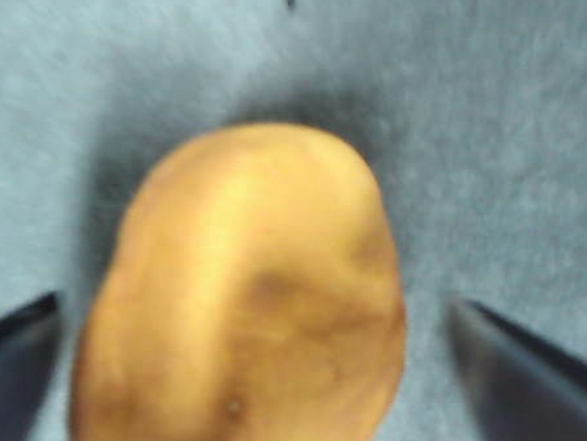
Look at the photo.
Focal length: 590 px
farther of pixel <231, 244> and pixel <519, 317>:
Pixel <519, 317>
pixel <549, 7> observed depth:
153 mm
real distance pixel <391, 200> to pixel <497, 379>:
54 mm
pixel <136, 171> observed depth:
152 mm
